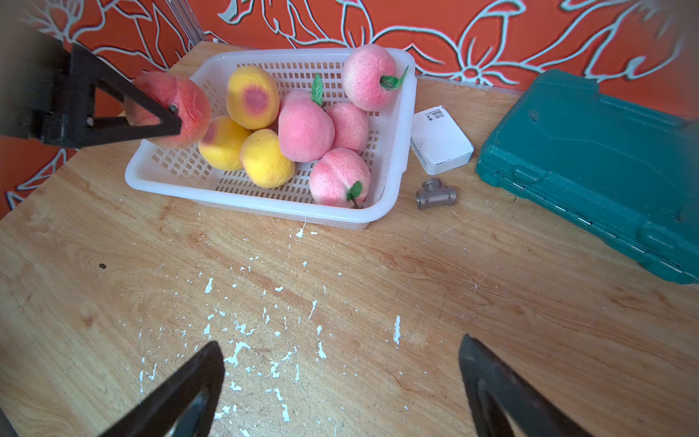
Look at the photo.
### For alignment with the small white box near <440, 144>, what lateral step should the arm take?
right 0.144 m

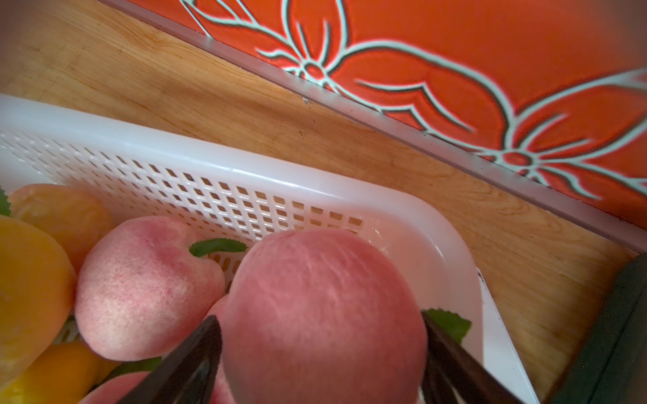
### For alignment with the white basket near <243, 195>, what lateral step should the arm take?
left 0.042 m

